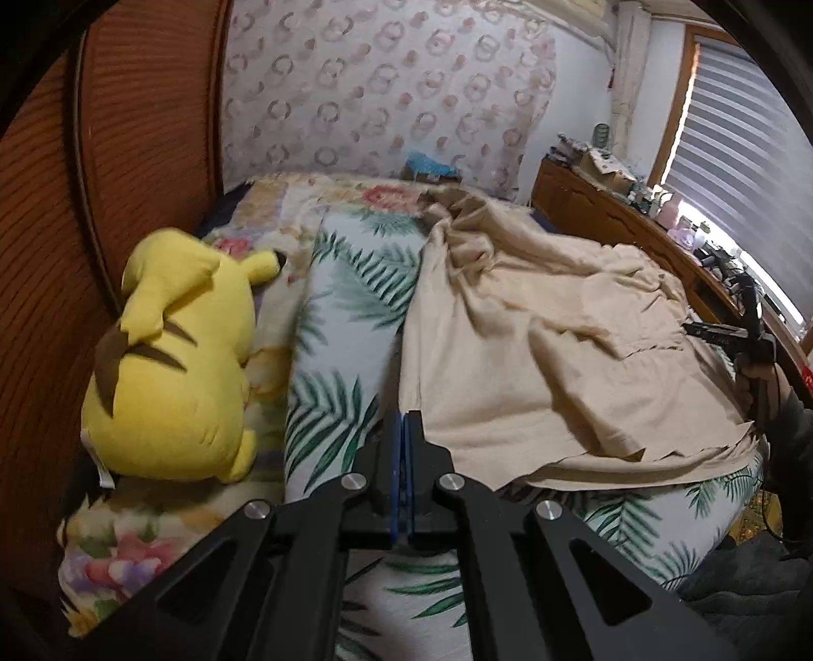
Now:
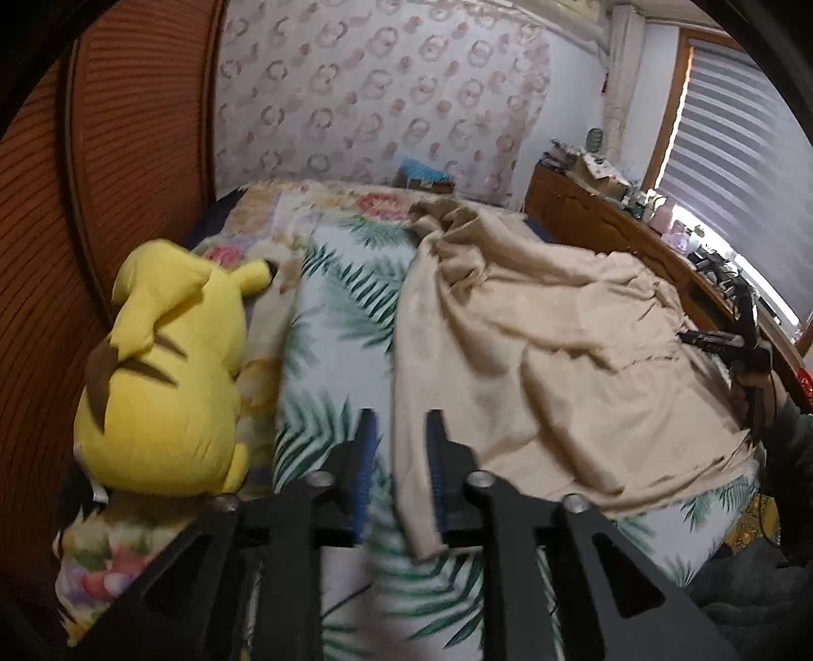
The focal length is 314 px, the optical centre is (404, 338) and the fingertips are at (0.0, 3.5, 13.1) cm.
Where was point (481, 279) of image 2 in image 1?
[490, 264]
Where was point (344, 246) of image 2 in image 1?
[354, 233]
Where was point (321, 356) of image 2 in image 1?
[332, 337]
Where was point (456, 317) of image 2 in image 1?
[466, 299]
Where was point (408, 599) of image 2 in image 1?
[417, 576]
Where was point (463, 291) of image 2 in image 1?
[473, 274]
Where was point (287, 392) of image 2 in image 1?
[298, 371]
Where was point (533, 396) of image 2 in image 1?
[546, 365]
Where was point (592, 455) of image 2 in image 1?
[609, 422]
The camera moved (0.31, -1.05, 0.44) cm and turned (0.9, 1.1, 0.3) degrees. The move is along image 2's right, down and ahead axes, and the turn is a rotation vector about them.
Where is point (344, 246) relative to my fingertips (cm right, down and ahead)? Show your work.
Same point in image 1: (354, 233)
Lens distortion: small
Without the rotation = (354, 233) rotated by (-0.9, -1.1, -0.3) degrees = (348, 238)
Shift in y = 238 - 246 = -8 px, too small to triangulate
Depth ≈ 34.2 cm
Right of the camera ≈ -6.9 cm
Down from the camera ≈ -10.5 cm
Offset = (right, down, depth) - fingertips = (-6.9, -10.5, 34.2) - (0.0, 3.5, 13.1) = (-6.9, -14.0, 21.1) cm
Between the fingers? no
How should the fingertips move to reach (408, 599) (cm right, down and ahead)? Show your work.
Same point in image 1: (417, 576)
Lens distortion: too large to triangulate
Depth ≈ 11.5 cm
Right of the camera ≈ 0.2 cm
Down from the camera ≈ 12.9 cm
Offset = (right, down, depth) - fingertips = (0.2, 12.9, 11.5) - (0.0, 3.5, 13.1) = (0.2, 9.4, -1.6) cm
Between the fingers? no
